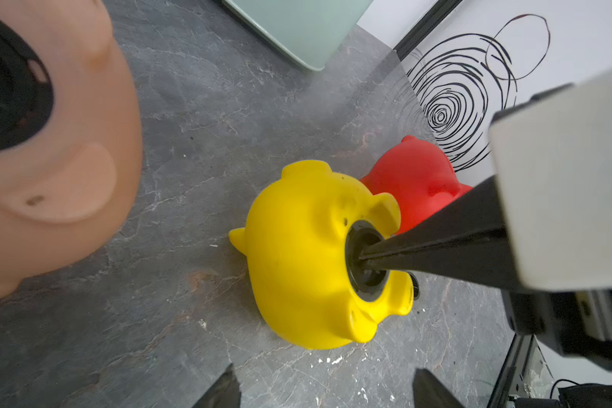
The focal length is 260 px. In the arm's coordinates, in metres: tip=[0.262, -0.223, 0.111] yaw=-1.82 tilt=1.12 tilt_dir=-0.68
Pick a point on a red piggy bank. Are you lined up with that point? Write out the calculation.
Red piggy bank: at (413, 171)
Spot straight below the gripper: (217, 379)
Gap right in the picture ≈ 0.151 m
Gap up in the picture ≈ 0.190 m
Picture right, in the arm's axes = (cos(yaw), sin(yaw)) = (cos(-1.82), sin(-1.82)) = (-0.247, -0.969)
Picture up, in the arm's axes = (-sin(yaw), cos(yaw)) = (0.969, -0.247)
Move = gap right × picture right + gap up × picture up = 0.151 × (-0.247, -0.969) + 0.190 × (0.969, -0.247) = (0.147, -0.193) m
New position = tip + move = (0.262, -0.223) + (0.147, -0.193) = (0.409, -0.416) m
Length of the move = √(0.147² + (-0.193)²) = 0.243 m
Lined up (within 0.02 m)? 0.243 ≥ 0.02, so no
